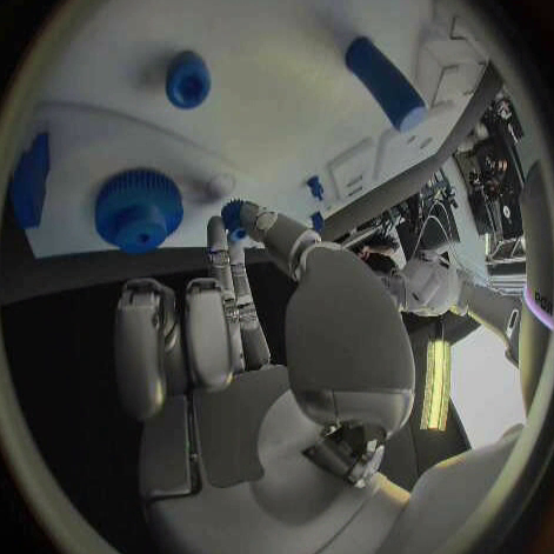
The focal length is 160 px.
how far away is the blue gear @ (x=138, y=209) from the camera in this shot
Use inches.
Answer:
2.5 in
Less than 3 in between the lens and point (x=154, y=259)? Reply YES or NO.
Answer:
NO
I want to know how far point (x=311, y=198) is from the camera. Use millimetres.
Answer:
195 mm
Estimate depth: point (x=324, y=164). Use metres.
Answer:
0.135 m
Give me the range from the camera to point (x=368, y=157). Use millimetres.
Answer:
141 mm
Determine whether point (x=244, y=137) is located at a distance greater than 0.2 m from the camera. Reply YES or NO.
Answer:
NO
